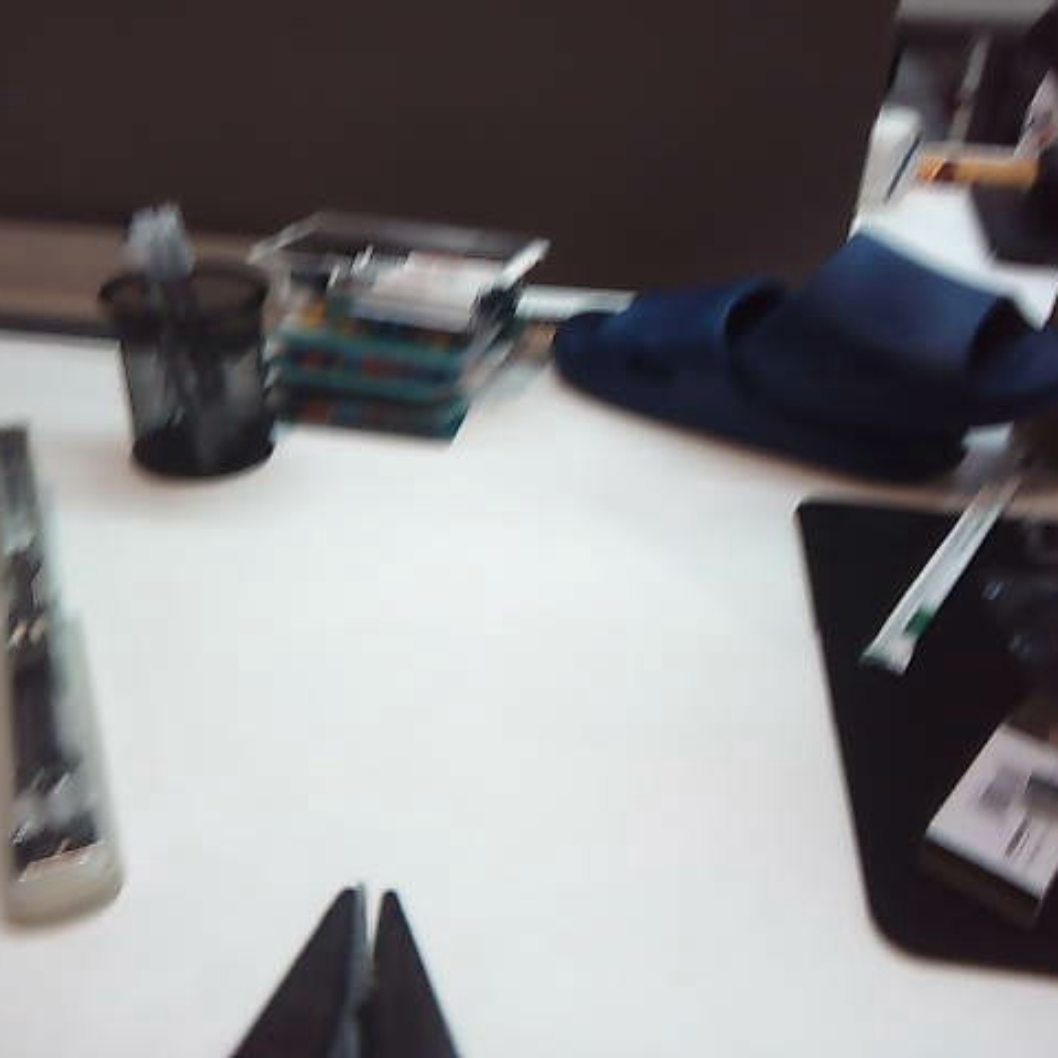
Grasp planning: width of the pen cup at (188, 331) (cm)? I'd put it at 7.4 cm.
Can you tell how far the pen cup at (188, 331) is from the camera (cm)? It's about 53.0 cm away.
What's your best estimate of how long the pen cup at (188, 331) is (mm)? About 111 mm.
